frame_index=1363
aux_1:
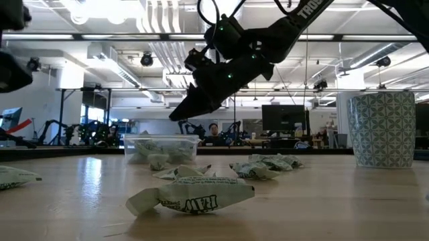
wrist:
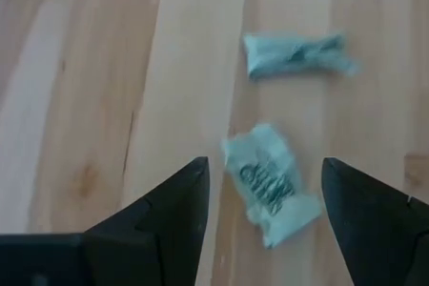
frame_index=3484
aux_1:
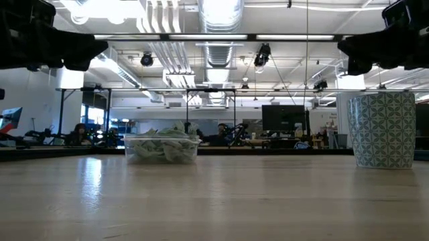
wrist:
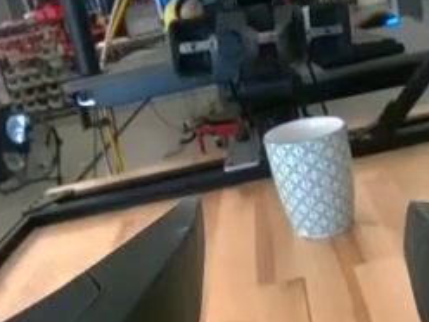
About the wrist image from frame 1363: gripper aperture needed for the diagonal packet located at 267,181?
It's about 0.028 m across.

